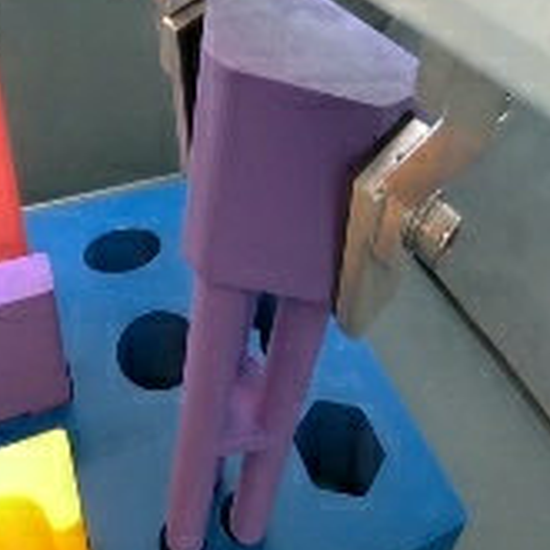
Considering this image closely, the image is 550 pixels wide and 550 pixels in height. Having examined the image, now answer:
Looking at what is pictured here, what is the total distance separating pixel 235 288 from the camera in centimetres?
14.0

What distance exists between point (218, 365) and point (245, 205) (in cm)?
4.3

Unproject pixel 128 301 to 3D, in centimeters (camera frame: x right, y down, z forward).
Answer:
(-8.1, 1.1, 28.3)

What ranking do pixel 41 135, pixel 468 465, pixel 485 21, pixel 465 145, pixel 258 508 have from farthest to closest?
pixel 41 135 → pixel 468 465 → pixel 258 508 → pixel 465 145 → pixel 485 21

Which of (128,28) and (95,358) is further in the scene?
(128,28)

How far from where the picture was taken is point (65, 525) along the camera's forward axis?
15.0 centimetres

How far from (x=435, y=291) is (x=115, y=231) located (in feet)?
0.78

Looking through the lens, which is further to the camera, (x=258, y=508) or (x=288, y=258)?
(x=258, y=508)

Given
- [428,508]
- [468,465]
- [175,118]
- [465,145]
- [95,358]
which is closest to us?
[465,145]

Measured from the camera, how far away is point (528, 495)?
300mm

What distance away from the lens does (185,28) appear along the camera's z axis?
13.8cm

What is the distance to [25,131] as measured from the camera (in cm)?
39.0

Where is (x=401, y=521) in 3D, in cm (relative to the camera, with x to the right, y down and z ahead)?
(5.5, 8.0, 22.2)

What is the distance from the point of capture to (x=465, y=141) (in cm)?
9.8

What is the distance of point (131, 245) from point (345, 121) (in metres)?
0.24

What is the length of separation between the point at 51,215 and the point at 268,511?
207 millimetres

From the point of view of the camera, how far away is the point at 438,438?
12.46 inches

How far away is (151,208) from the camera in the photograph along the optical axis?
336 millimetres

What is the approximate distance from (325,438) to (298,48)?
18.1 cm

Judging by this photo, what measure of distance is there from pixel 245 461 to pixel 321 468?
4.00 inches

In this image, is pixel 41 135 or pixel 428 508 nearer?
pixel 428 508

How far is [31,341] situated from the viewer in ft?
0.70

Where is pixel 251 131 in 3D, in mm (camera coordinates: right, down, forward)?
(-5, -23, 116)
